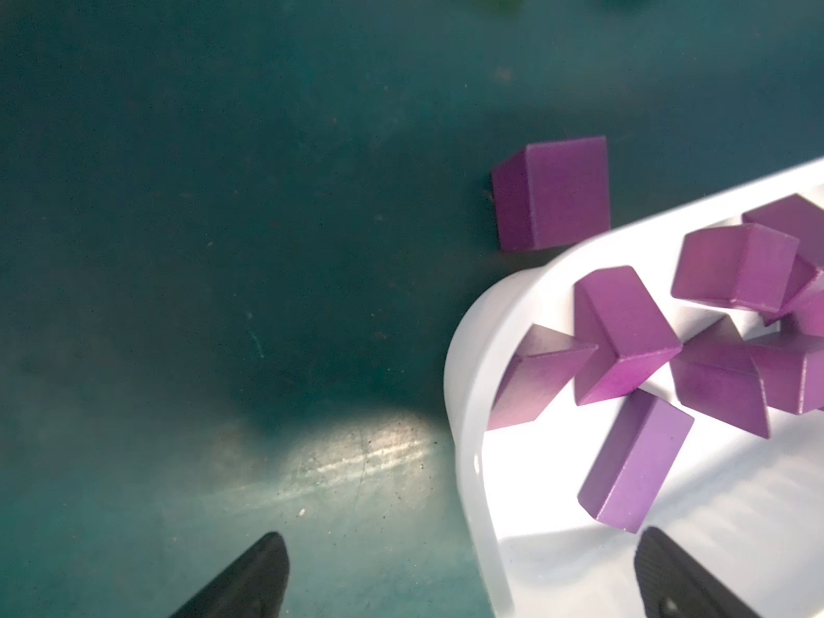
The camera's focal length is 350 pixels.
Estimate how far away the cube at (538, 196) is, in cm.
11.7
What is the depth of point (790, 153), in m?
0.172
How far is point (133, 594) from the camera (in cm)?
12.4
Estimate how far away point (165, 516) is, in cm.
12.2
